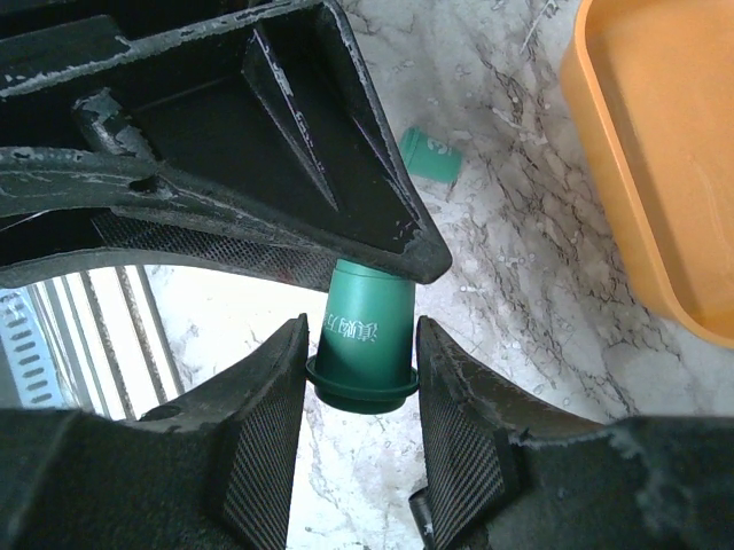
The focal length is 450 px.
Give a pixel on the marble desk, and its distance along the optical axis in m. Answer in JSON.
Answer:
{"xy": [516, 298], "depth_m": 0.331}

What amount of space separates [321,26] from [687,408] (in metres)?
0.36

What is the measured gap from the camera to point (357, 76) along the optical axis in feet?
0.38

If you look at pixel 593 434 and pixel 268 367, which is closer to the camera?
pixel 593 434

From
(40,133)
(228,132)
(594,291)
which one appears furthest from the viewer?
(594,291)

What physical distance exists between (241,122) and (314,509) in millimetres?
316

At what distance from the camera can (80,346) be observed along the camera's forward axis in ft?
1.16

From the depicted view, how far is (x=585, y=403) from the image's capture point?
1.073ft

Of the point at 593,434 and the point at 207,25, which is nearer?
the point at 593,434

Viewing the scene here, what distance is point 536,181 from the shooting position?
1.084ft

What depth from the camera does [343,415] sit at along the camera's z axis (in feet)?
1.12

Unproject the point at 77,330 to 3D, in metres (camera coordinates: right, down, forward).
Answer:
(-0.232, 0.042, 0.355)

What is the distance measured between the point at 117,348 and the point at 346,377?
0.977ft

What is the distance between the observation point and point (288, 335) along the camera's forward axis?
126mm

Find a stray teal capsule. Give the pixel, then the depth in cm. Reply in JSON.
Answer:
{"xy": [430, 155], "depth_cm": 30.7}

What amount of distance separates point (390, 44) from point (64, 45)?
0.30 m

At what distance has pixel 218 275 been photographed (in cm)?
34.7

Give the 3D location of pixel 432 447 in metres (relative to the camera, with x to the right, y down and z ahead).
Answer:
(0.015, 0.041, 0.107)

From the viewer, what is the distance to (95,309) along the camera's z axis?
1.163 feet

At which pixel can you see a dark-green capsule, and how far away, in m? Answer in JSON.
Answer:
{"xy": [365, 332], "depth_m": 0.129}
